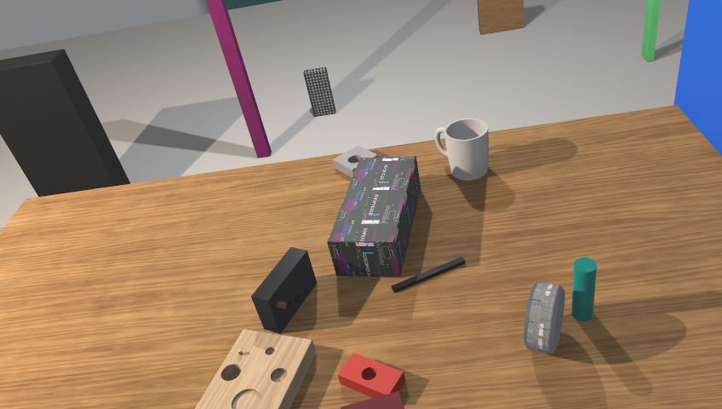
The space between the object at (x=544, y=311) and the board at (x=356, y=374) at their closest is 15.3 centimetres.
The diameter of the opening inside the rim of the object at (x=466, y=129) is 7.0 centimetres.
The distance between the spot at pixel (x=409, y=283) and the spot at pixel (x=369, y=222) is 10.9 centimetres.
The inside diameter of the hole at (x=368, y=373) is 1.9 centimetres.
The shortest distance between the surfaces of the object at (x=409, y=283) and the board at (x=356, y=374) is 13.1 centimetres.
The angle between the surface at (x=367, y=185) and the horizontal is 0 deg.
